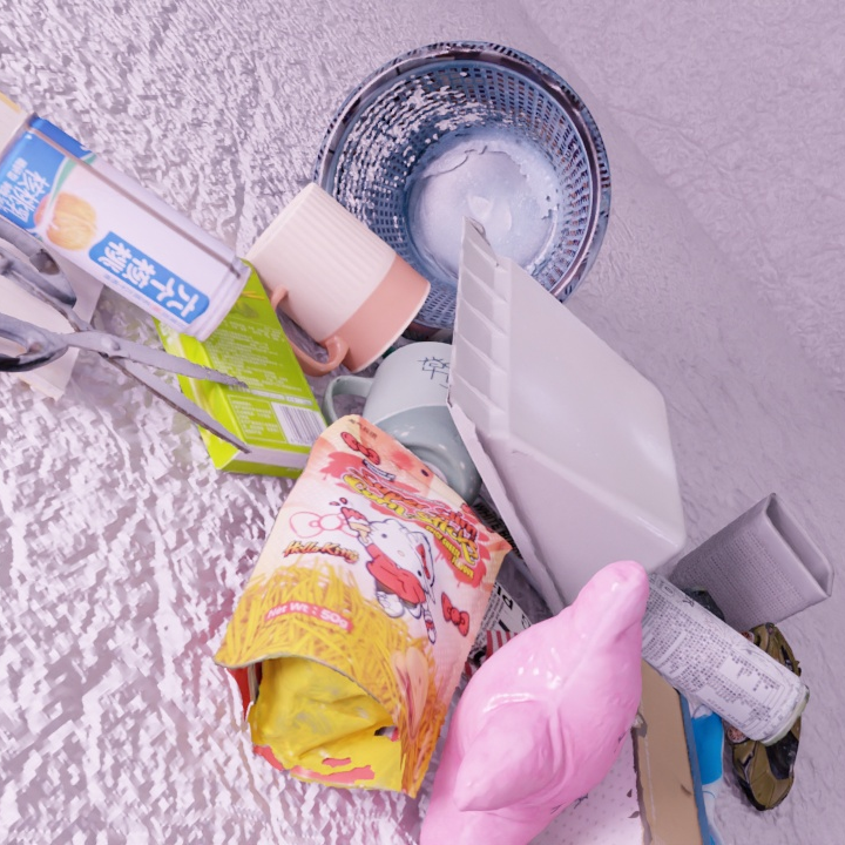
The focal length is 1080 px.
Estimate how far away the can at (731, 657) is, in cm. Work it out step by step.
Opposite edges: (645, 613), (794, 724)
Actual span ≈ 13.8 cm
Span in pixels = √((794 - 645)² + (724 - 613)²) = 186 px
Distance = focal length · actual span / span in pixels = 1080 · 13.8 / 186 = 80.1 cm
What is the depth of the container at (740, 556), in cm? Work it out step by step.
Opposite edges: (676, 586), (784, 507)
Actual span ≈ 11.9 cm
Span in pixels = √((784 - 676)² + (586 - 507)²) = 134 px
Distance = focal length · actual span / span in pixels = 1080 · 11.9 / 134 = 95.9 cm
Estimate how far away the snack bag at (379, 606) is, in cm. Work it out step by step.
Opposite edges: (423, 461), (295, 778)
Actual span ≈ 17.0 cm
Span in pixels = √((423 - 295)² + (778 - 461)²) = 342 px
Distance = focal length · actual span / span in pixels = 1080 · 17.0 / 342 = 53.7 cm
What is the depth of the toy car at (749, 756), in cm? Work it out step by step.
Opposite edges: (769, 622), (761, 810)
Actual span ≈ 14.9 cm
Span in pixels = √((769 - 761)² + (810 - 622)²) = 188 px
Distance = focal length · actual span / span in pixels = 1080 · 14.9 / 188 = 85.6 cm
